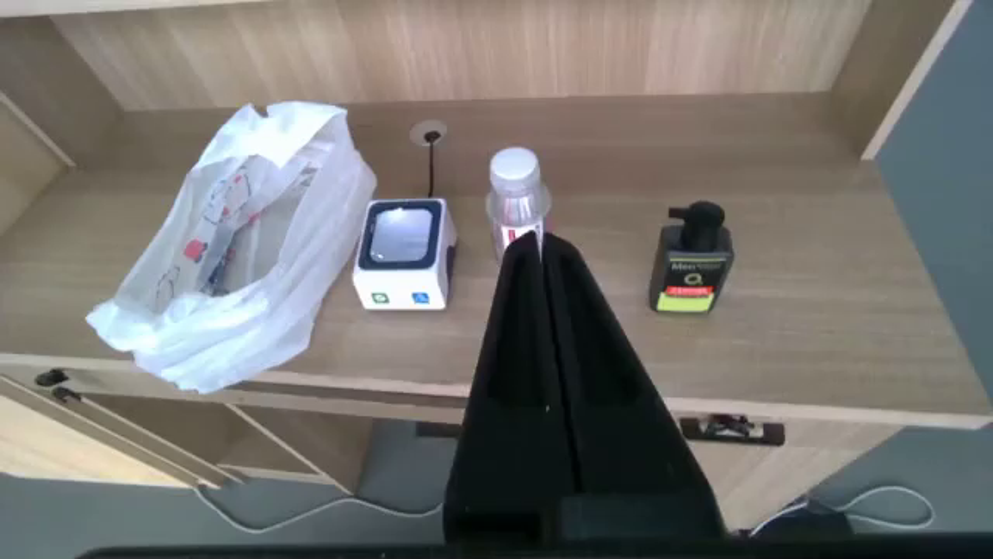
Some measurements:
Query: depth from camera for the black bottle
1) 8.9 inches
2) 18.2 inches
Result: 2) 18.2 inches
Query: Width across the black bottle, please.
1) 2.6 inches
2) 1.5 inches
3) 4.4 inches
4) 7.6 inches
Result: 1) 2.6 inches
